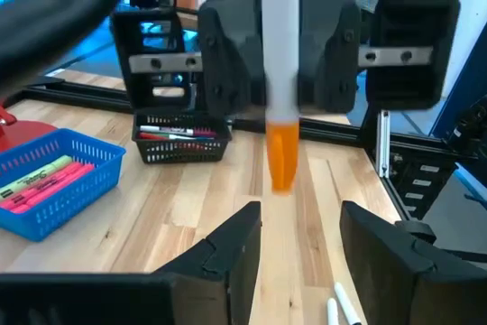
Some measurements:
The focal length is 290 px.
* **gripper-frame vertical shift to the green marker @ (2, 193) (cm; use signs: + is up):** -9
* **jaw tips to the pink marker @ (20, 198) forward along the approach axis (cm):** 22
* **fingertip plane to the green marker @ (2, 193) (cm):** 22
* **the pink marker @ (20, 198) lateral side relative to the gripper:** left
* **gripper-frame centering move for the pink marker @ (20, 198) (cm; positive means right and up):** (-32, -10)
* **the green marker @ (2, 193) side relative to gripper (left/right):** left
